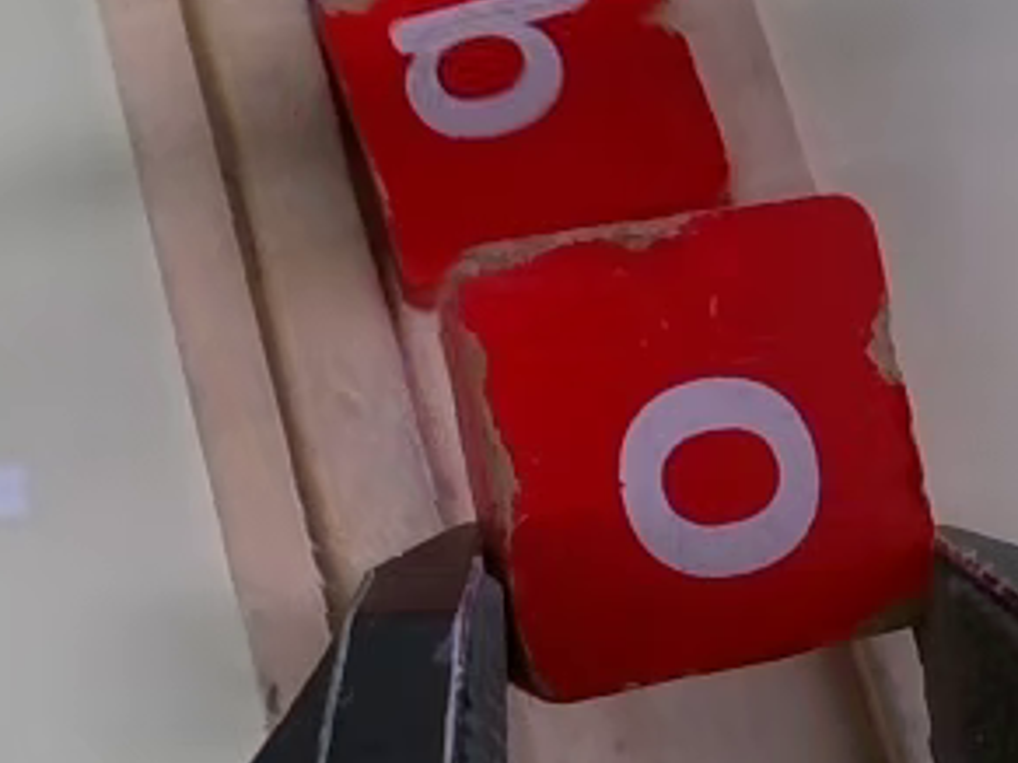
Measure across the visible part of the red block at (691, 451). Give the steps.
Physical size ≈ 3.0 cm
Edges: (648, 228), (734, 668)
Size in pixels = sqrt((734 - 648)^2 + (668 - 228)^2) = 448 px
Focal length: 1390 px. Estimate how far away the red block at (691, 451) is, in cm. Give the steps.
Depth = focal length * physical size / size in pixels = 1390 * 3.0 / 448 = 9.3 cm
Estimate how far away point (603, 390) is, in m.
0.091
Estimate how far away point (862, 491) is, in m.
0.091
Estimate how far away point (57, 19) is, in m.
0.131
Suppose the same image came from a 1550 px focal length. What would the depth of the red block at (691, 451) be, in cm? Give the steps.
Depth = focal length * physical size / size in pixels = 1550 * 3.0 / 448 = 10.4 cm
